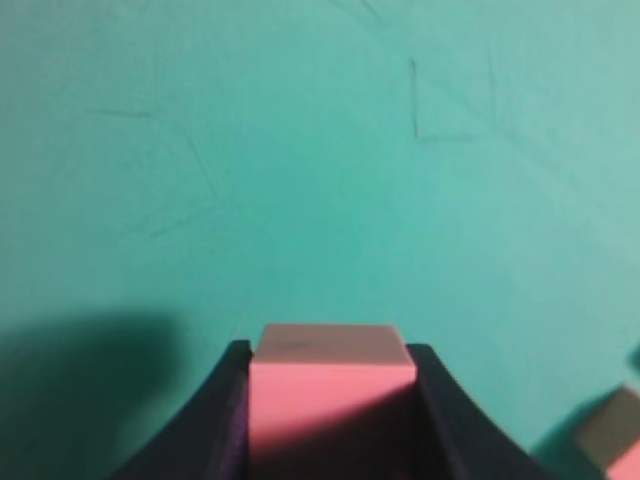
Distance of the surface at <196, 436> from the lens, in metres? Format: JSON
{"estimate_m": 0.083}

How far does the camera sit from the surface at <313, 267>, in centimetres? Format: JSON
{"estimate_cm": 22.0}

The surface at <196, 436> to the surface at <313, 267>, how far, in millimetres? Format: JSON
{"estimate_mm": 138}

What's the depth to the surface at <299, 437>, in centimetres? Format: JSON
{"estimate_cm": 10.5}

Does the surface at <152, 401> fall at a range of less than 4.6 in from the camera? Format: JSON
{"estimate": false}

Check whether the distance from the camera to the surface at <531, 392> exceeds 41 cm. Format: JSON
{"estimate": false}

